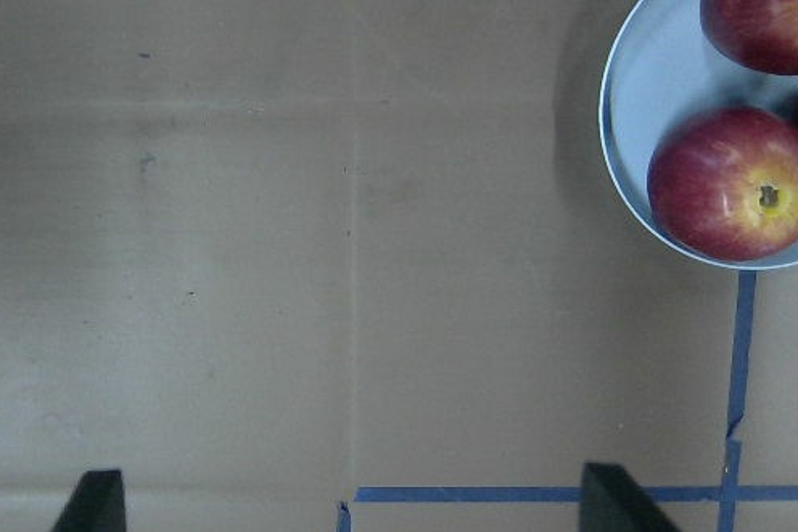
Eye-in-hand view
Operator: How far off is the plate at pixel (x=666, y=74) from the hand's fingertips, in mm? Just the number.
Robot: 352
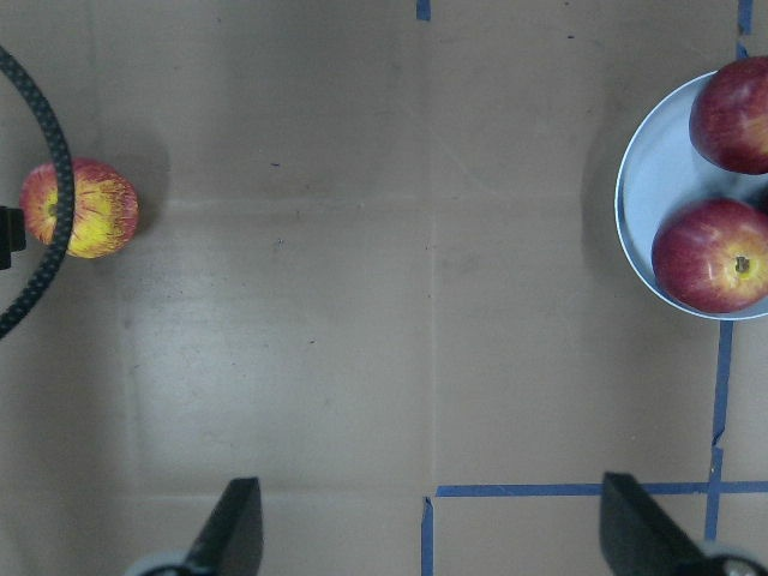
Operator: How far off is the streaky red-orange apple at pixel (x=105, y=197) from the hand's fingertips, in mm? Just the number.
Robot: 322
